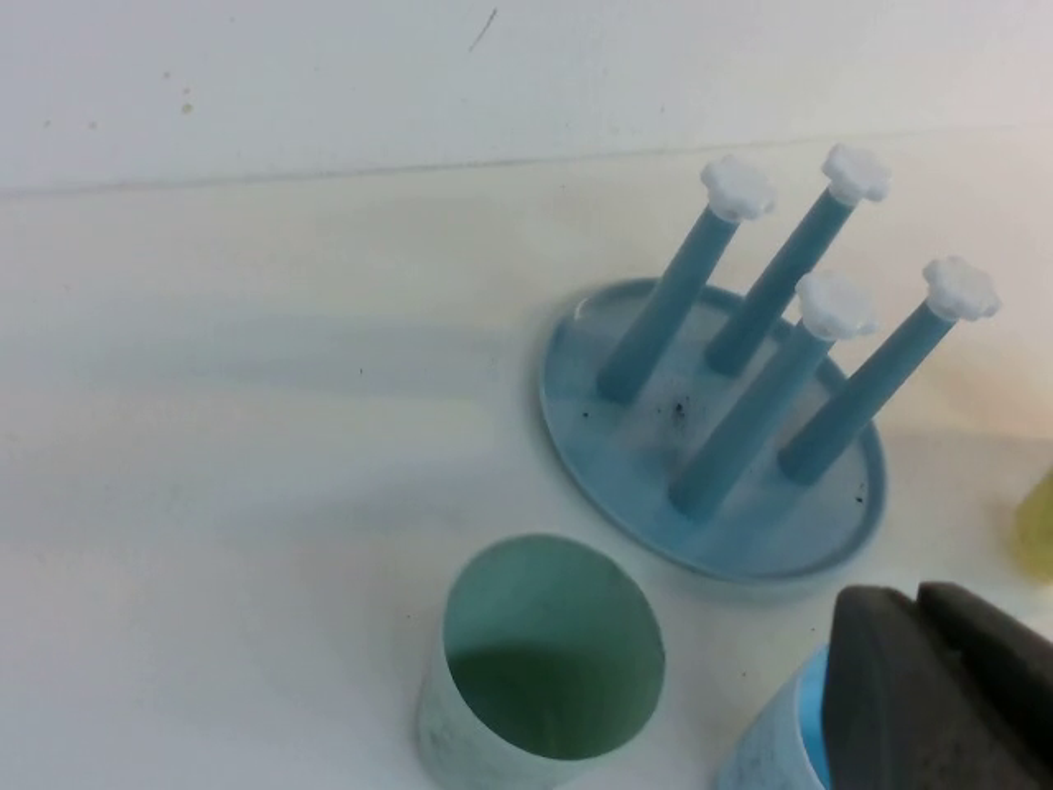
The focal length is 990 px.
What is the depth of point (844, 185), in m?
0.46
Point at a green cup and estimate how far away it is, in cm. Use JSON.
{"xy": [547, 670], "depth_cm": 39.6}
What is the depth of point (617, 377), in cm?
51.6
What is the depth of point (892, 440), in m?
0.59
